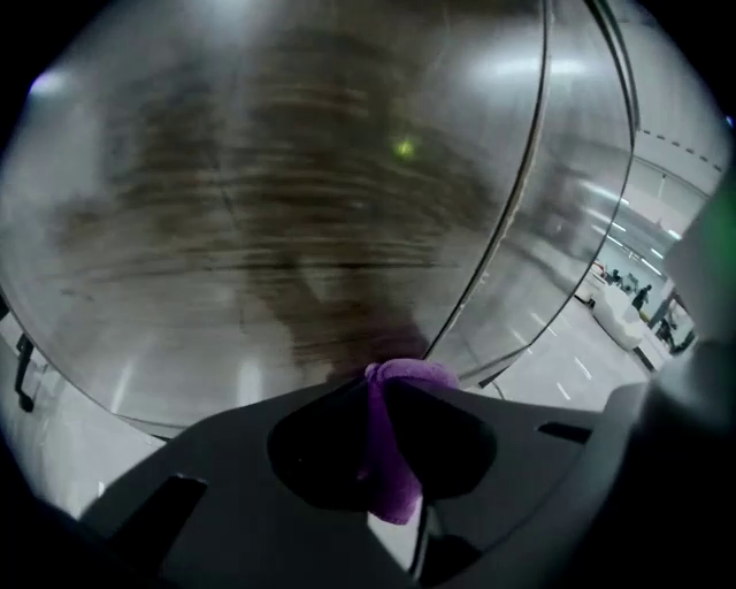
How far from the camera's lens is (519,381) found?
0.462m
